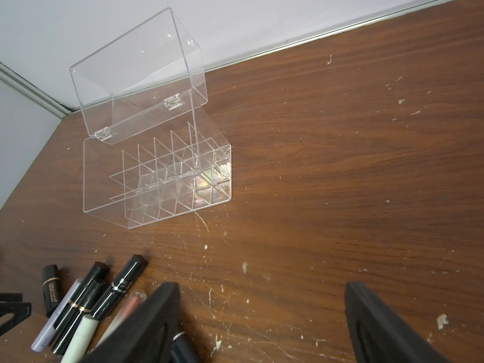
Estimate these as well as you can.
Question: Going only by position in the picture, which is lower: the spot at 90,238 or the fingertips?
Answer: In the picture, the fingertips appear lower than the spot at 90,238.

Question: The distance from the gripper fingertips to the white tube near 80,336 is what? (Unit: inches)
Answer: The straight-line distance between the gripper tips and the white tube near 80,336 is 11.7 in.

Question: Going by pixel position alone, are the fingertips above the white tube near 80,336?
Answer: Yes.

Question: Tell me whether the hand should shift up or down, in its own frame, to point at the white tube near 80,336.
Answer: In the tool frame, pointing straight at the white tube near 80,336 requires the gripper to move down.

